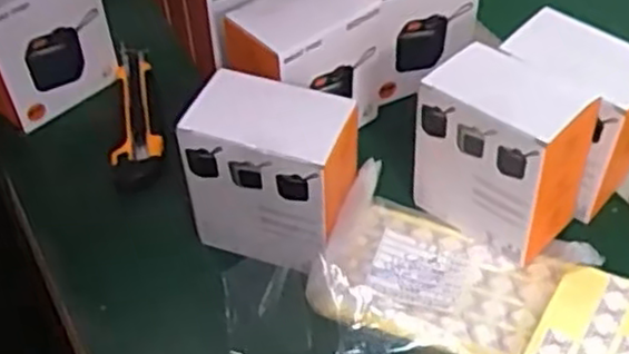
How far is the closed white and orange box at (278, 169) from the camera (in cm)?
52.0
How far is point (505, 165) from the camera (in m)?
0.496
